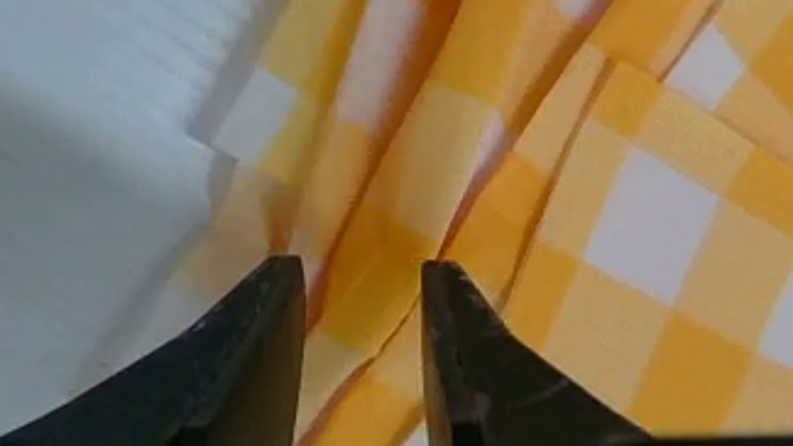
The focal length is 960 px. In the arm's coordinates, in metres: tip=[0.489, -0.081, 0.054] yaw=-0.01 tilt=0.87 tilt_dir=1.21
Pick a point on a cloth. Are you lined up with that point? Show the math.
Cloth: pixel (725, 15)
Where the gripper would land, going straight down: (321, 241)
Error right in the picture: about 0.085 m
Error up in the picture: about 0.042 m
Picture right, in the arm's axes = (cos(yaw), sin(yaw)) = (cos(-0.01), sin(-0.01)) = (1.000, -0.010)
Picture up, in the arm's axes = (-sin(yaw), cos(yaw)) = (0.010, 1.000)
Move = error right * picture right + error up * picture up = 0.085 * (1.000, -0.010) + 0.042 * (0.010, 1.000) = (0.085, 0.041) m
New position = tip + move = (0.489, -0.081) + (0.085, 0.041) = (0.574, -0.040) m
Length of the move = sqrt(0.085^2 + 0.041^2) = 0.094 m
Lined up (within 0.02 m)? 0.094 >= 0.02, so no
